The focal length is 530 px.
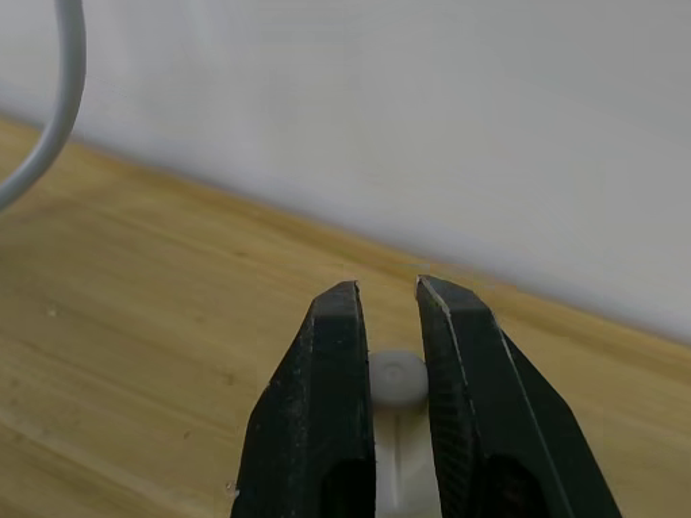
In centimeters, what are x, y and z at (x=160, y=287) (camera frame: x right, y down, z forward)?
(-5.8, 0.9, 16.5)

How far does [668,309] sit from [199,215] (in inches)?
6.38

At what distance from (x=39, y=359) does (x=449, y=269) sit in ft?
0.432

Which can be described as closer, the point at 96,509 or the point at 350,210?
the point at 96,509

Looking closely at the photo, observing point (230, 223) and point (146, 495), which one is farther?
point (230, 223)

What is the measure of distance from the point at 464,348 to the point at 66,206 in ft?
0.537

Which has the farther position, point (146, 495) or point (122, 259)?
point (122, 259)

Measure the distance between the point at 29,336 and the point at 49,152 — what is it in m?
0.082

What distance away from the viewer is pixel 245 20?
0.162 m

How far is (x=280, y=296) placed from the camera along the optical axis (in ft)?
0.551

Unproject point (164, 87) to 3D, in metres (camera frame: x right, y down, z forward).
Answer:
(-0.067, -0.064, 0.193)

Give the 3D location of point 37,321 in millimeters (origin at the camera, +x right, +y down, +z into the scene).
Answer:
(-89, 18, 151)

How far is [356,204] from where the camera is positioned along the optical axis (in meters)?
0.194

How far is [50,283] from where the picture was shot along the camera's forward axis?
161mm

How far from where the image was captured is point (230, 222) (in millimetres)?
190

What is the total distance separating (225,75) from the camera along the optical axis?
17.9 centimetres

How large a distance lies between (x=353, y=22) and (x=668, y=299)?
0.429ft

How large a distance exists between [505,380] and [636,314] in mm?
130

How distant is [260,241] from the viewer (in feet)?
0.606

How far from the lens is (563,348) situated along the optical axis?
0.162 metres

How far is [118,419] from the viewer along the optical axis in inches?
5.22
